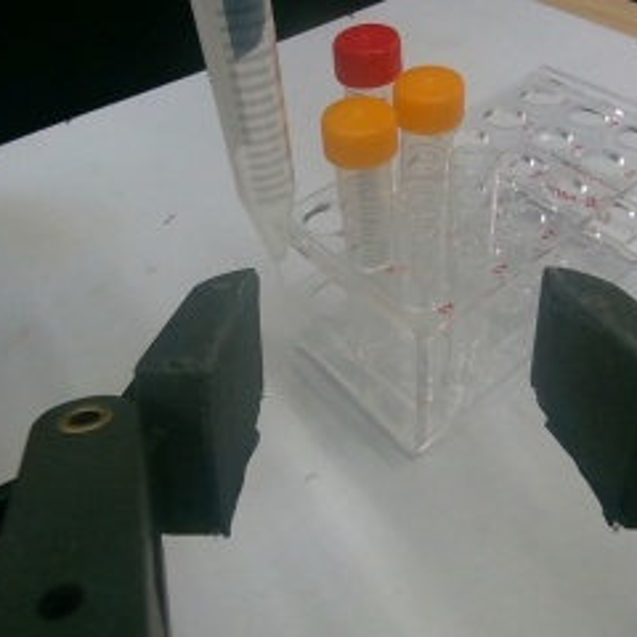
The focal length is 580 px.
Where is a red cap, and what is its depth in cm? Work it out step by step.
Location: (367, 46)
Opposite edges: (335, 55), (399, 55)
Size in pixels = 399 − 335 = 64 px
True size ≈ 1.9 cm
Depth = focal length × true size ÷ size in pixels = 580 × 1.9 ÷ 64 = 17.2 cm
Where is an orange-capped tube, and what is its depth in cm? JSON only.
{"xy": [359, 120], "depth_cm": 15.3}
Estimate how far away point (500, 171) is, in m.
0.222
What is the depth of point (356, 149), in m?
0.153
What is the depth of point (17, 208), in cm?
34.3
